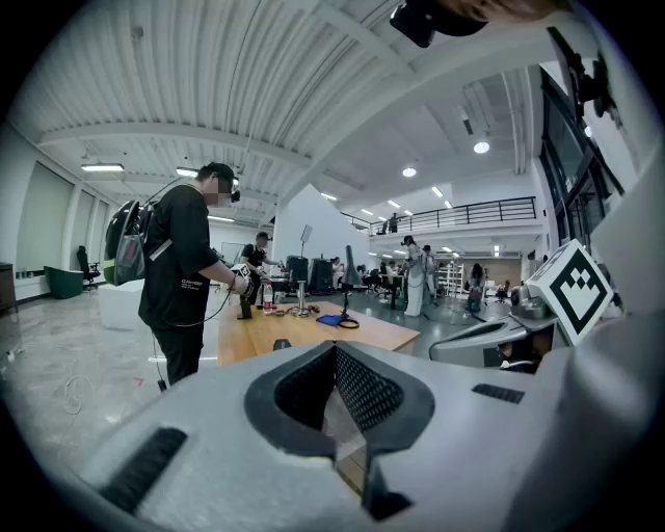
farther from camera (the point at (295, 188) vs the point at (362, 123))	The point at (295, 188).
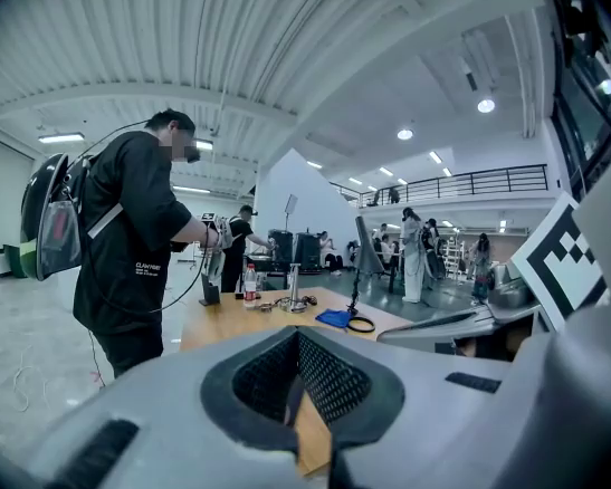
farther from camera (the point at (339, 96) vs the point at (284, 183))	The point at (284, 183).
